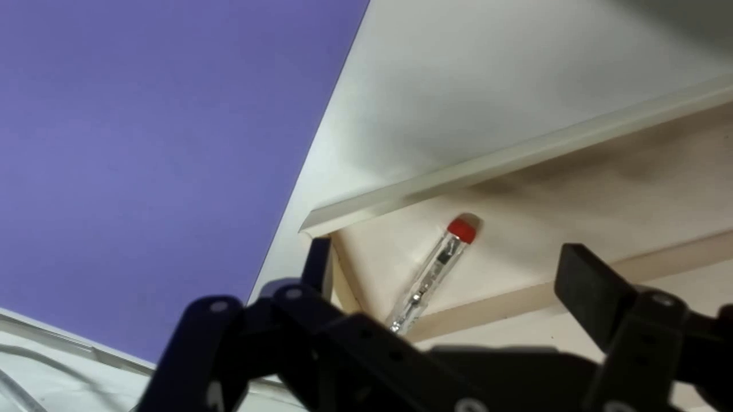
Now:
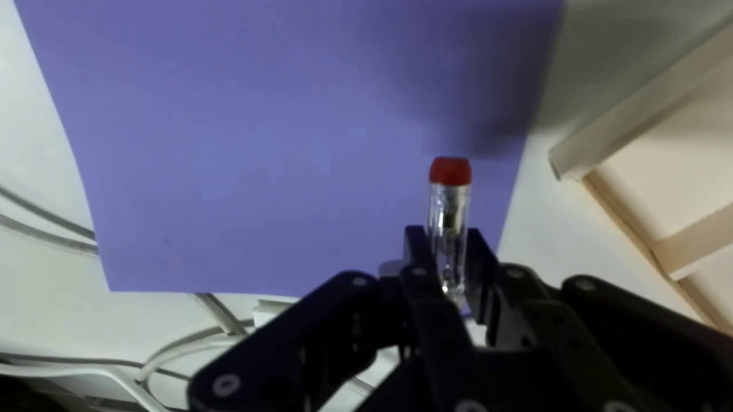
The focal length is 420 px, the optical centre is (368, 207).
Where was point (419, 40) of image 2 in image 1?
[197, 111]
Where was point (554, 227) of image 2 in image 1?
hidden
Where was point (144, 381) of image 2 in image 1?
out of view
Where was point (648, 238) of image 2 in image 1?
hidden
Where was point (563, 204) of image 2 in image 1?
hidden
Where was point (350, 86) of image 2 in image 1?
[127, 127]
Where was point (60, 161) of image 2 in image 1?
out of view
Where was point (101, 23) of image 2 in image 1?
out of view
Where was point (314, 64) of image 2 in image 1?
[96, 95]
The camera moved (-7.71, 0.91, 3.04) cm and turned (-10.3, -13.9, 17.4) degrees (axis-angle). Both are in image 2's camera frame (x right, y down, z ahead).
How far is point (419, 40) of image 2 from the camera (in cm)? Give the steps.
Match in image 1: (197, 111)
Lens distortion: small
Corrected for the turn = (197, 111) rotated by (10.3, 13.9, -17.4) degrees = (270, 79)
Parallax in x = 270 - 419 = -149 px
Pixels from centre = 270 - 368 = -98 px
Depth = (focal length * move right - pixels from centre * move ahead) / parallax = (420 * (-7.71) - (-98) * 3.04) / (-149) = (-3238.2 - (-297.92)) / (-149) = -2940.28 / (-149) = 19.7 cm
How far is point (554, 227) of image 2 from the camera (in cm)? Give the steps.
Match in image 1: hidden, so can't triangulate
Depth: about 24.5 cm
